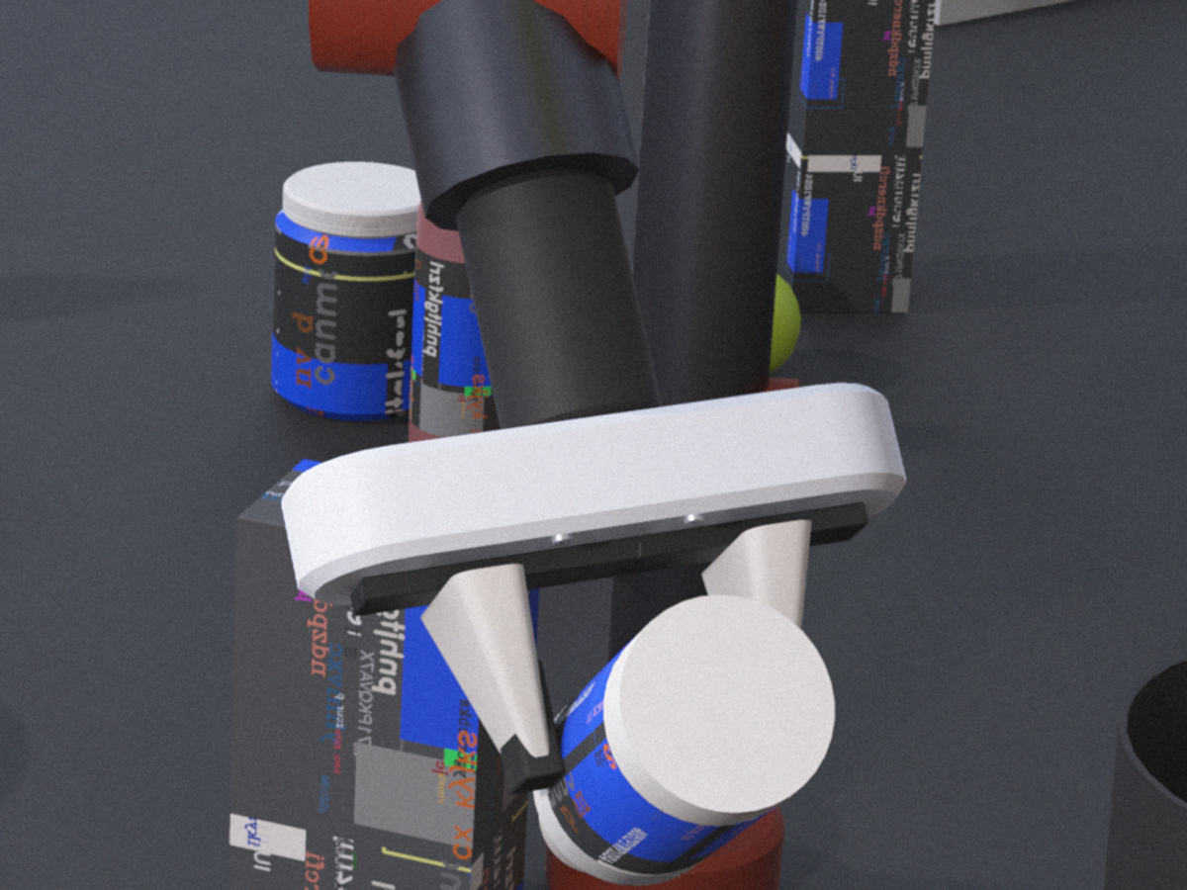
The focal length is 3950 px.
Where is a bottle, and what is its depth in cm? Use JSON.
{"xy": [685, 741], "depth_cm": 90.1}
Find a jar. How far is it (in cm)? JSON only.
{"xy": [345, 290], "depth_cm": 200.2}
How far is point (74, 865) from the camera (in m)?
1.584
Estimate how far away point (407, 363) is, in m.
2.027
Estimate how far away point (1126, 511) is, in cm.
198.0
